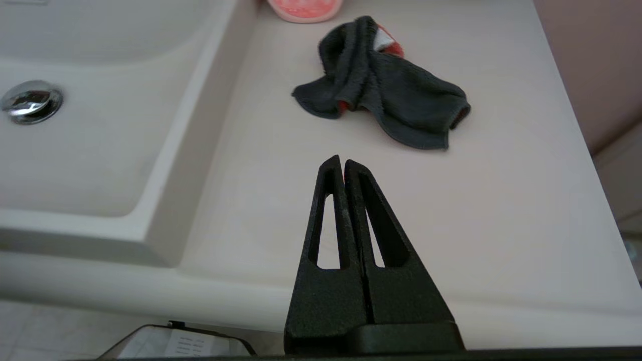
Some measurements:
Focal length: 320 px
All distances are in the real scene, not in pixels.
1. How long would a straight line from point (232, 196) to point (523, 336) be?
Approx. 0.26 m
2. What's farther from the viewpoint: point (486, 19) or point (35, 67)?
Point (35, 67)
3. closest to cam between point (269, 316) and point (474, 44)?
Point (269, 316)
4. Which of point (523, 336) and point (232, 196) is at the greater distance from the camera?
Point (232, 196)
5. Tell me the distance from the viewpoint to point (424, 252).
Approx. 0.27 m
6. Say how far point (35, 67) is from point (486, 19).
Approx. 0.67 m
